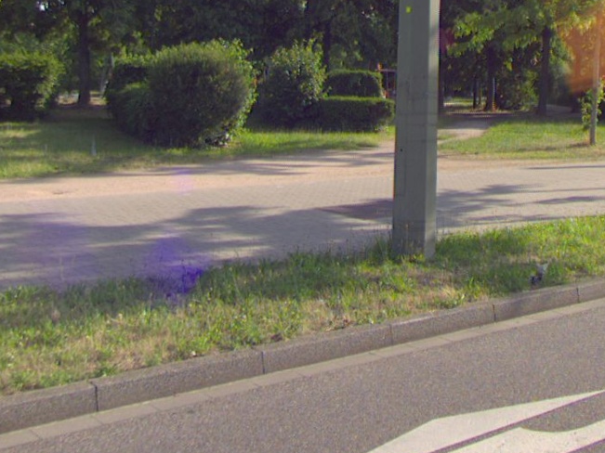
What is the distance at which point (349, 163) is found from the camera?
15.9 meters

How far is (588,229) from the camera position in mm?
9389

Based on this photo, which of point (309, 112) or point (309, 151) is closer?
point (309, 151)

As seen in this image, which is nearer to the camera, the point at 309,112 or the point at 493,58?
the point at 309,112

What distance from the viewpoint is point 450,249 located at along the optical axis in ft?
27.4

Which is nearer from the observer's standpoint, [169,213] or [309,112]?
[169,213]

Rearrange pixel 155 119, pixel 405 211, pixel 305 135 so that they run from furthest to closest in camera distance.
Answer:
pixel 305 135, pixel 155 119, pixel 405 211

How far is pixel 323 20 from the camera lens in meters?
36.9

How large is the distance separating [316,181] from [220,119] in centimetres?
623

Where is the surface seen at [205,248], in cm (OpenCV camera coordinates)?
(-84, 17, 808)

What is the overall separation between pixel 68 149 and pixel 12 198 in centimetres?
633

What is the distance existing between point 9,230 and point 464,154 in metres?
11.7

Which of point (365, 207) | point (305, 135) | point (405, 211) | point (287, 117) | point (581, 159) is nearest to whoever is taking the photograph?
point (405, 211)

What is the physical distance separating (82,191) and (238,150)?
6.81 meters

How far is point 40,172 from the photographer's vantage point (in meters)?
13.3

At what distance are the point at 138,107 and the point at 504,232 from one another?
12.1 m

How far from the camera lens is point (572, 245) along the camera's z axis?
860 cm

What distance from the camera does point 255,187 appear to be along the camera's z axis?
12.0m

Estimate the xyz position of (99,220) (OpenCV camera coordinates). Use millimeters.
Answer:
(-1999, -69, 9198)

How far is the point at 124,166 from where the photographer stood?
14398 mm

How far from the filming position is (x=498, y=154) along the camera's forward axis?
60.4 ft

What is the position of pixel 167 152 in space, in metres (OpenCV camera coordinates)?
(-2.52, -1.34, 17.21)

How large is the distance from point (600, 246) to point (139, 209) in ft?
15.4
